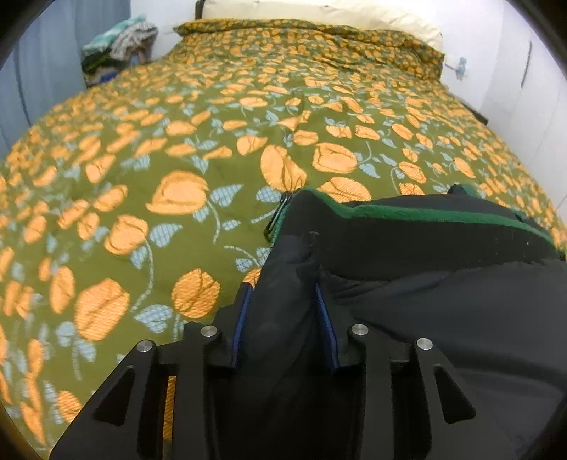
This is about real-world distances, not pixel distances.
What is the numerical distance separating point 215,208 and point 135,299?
8.3 cm

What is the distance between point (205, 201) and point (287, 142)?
0.364 feet

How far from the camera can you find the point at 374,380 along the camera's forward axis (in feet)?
0.165

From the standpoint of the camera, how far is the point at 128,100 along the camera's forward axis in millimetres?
328

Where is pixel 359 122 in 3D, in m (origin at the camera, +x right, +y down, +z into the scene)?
(0.110, -0.157, 0.260)

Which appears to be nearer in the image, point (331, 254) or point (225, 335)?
point (225, 335)

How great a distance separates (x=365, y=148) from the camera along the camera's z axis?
0.223 m

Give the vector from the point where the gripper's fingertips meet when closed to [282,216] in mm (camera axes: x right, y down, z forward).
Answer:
(1, -47, 9)

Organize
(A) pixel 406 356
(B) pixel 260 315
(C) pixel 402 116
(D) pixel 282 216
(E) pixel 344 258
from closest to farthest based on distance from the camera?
(A) pixel 406 356
(B) pixel 260 315
(E) pixel 344 258
(D) pixel 282 216
(C) pixel 402 116

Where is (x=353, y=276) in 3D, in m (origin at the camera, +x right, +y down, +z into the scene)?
(0.041, 0.024, 0.117)

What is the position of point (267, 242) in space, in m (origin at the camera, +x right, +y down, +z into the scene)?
(-0.008, 0.005, 0.138)

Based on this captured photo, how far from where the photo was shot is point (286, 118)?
0.247 meters

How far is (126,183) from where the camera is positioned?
160 mm

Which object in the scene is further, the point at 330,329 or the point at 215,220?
the point at 215,220

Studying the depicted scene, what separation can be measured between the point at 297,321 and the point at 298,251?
0.038 metres

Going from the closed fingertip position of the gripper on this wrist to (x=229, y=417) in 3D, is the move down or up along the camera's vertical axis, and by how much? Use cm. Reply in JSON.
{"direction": "down", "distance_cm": 3.8}

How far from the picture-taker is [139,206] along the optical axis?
14.6 cm

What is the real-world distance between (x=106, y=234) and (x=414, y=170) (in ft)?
1.023

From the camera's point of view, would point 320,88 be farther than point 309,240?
Yes

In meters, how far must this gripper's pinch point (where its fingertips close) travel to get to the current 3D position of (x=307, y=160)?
0.126

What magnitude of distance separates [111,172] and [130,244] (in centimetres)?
11.1

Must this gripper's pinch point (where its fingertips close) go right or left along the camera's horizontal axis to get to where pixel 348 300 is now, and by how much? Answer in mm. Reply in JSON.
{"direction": "right", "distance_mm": 37}

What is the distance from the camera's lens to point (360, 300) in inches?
4.34

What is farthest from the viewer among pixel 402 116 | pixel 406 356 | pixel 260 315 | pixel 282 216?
pixel 402 116

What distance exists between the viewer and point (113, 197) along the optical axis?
5.91 inches

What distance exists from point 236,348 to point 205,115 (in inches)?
10.65

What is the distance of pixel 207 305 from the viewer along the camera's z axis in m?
0.111
